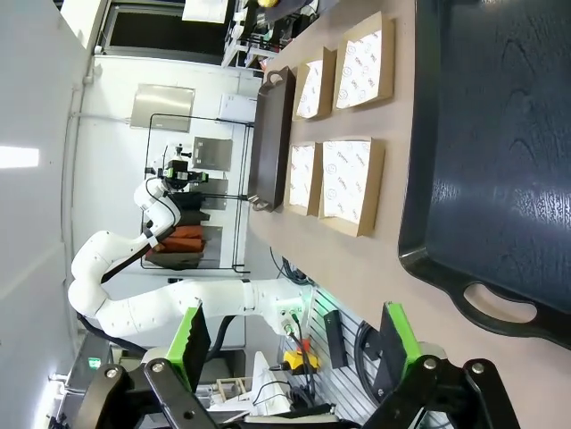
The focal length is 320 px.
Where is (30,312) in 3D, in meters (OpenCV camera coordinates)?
(-2.498, 0.887, 2.364)

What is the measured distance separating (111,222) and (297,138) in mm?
3954

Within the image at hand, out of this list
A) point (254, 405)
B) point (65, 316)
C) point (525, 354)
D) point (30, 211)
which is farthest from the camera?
point (65, 316)

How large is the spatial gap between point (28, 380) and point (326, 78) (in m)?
3.426

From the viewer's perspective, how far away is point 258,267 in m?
3.834

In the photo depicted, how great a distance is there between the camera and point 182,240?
12.903ft

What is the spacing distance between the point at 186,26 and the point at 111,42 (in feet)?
3.643

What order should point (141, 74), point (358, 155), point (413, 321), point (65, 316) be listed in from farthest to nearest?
point (141, 74)
point (65, 316)
point (358, 155)
point (413, 321)

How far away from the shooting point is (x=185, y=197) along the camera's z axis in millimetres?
4049

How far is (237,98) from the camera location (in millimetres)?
4109

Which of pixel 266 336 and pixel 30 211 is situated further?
pixel 266 336

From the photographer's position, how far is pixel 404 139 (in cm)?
40.6

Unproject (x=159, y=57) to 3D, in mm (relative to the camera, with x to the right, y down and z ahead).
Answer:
(-1787, -2296, 3903)

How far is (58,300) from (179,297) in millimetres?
3462

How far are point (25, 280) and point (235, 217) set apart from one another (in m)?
2.793

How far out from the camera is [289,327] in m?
0.960

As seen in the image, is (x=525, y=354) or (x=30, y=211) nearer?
(x=525, y=354)

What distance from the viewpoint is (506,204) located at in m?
0.255

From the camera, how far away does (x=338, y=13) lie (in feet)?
1.893

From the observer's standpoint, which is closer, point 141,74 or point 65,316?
point 65,316

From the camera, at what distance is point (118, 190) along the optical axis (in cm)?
389.9

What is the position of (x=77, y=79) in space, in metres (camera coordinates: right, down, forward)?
(-2.639, -1.791, 3.197)

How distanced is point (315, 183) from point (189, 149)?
3.821m
